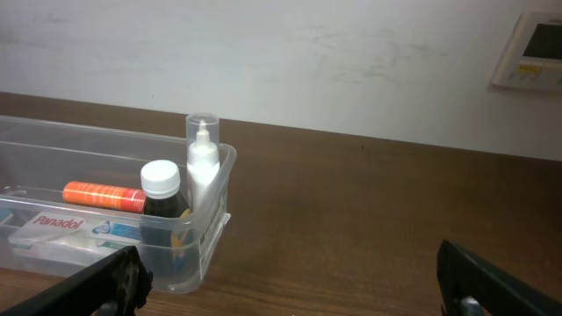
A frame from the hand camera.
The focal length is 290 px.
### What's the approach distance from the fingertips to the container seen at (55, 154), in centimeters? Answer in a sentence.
The container seen at (55, 154) is 24.0 cm ahead.

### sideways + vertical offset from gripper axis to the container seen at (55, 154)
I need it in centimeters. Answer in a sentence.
Go 27.2 cm left and 6.8 cm down.

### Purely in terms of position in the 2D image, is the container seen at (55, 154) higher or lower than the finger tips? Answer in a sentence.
In the 2D image, the container seen at (55, 154) appears higher than the finger tips.

